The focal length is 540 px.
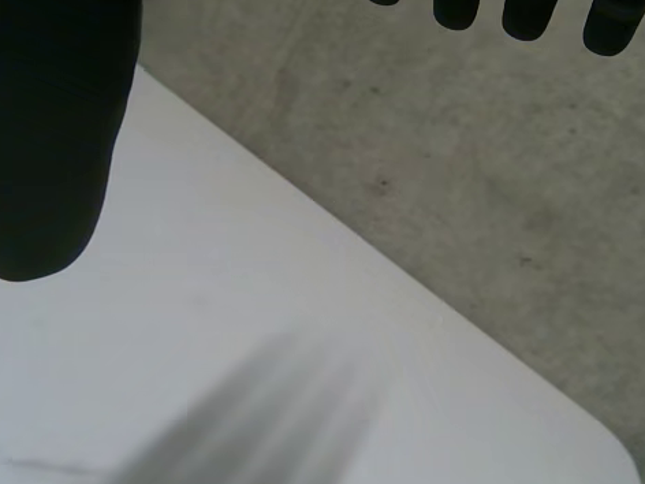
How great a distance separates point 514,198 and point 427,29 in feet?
0.759

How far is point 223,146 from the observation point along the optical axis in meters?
0.702

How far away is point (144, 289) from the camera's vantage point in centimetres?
38.5

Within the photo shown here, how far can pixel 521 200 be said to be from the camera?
0.638 m

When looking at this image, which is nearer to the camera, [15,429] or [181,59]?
[15,429]

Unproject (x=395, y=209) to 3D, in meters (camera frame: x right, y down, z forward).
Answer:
(0.096, -0.042, 0.698)

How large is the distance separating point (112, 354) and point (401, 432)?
21.8 cm

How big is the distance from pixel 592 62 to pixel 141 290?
0.525 m

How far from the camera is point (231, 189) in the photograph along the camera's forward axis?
1.996 ft

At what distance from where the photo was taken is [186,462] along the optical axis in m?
0.294

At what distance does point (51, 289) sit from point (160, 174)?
0.721ft

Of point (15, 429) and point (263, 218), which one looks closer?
point (15, 429)

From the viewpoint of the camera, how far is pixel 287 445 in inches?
13.47

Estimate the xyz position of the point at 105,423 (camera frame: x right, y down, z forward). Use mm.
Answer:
(-111, 93, 287)

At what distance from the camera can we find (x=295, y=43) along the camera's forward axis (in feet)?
2.284

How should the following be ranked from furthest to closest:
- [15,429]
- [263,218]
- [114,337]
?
[263,218], [114,337], [15,429]

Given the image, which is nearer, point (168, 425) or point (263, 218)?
point (168, 425)

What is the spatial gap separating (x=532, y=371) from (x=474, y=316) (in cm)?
9.8

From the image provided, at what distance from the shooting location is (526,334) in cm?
67.2

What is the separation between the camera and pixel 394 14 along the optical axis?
2.106ft

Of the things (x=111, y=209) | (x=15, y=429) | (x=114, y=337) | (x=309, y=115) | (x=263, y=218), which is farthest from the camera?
(x=309, y=115)

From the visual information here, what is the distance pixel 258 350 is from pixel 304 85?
41.8 cm

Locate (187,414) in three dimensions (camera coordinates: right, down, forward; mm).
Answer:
(-77, 99, 320)
